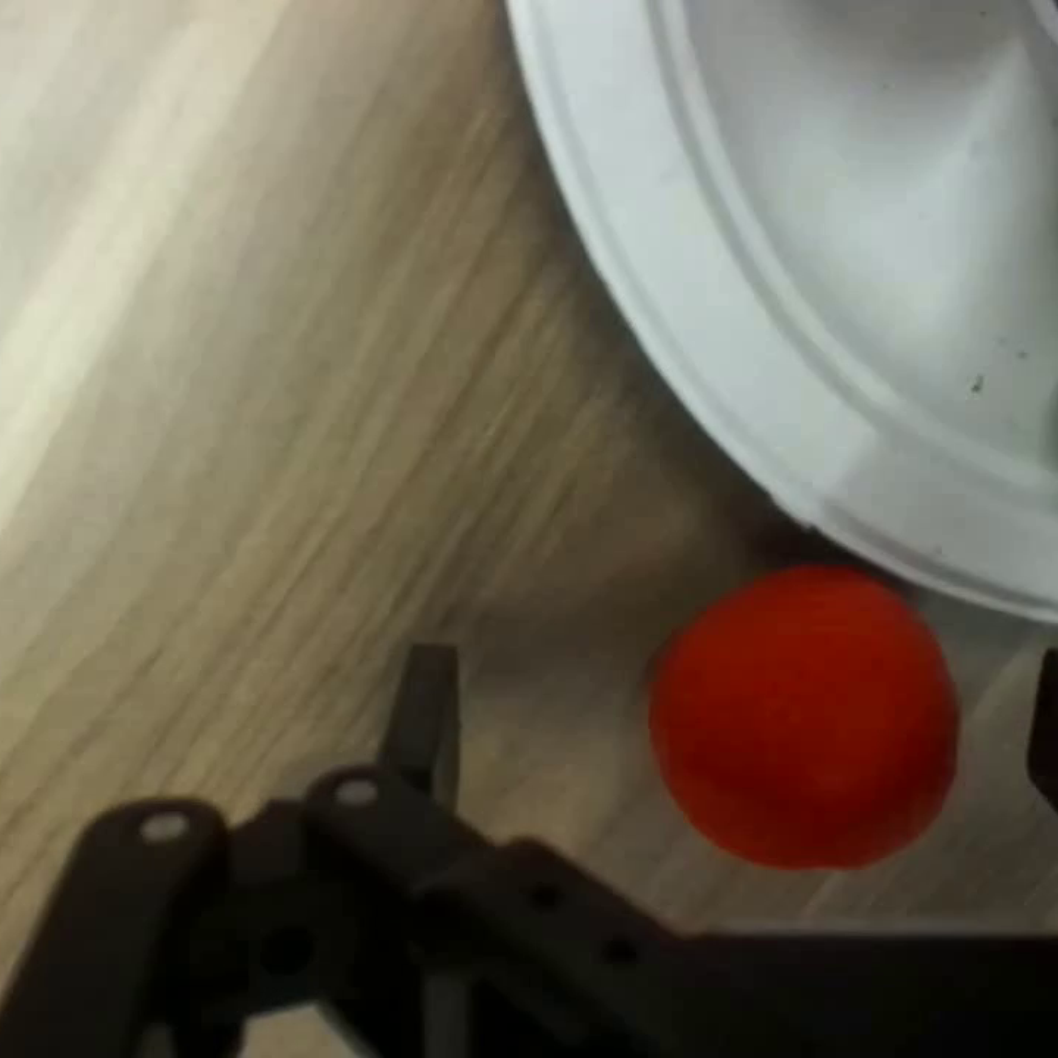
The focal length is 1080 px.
To grasp the red ball located at x=807, y=717, what opening width is needed? A rough figure will do. 41mm.
